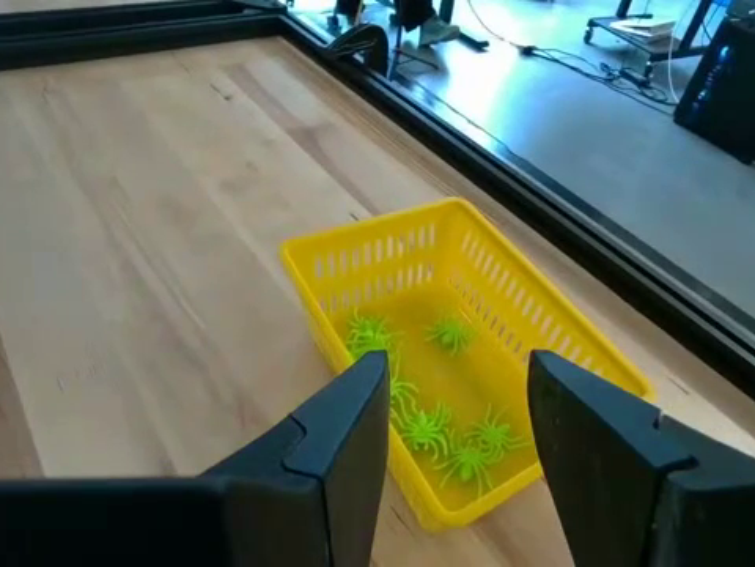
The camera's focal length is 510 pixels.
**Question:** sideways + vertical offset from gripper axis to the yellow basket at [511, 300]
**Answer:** Right 3.8 centimetres, down 4.8 centimetres.

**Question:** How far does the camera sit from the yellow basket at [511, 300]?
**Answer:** 27.4 centimetres.

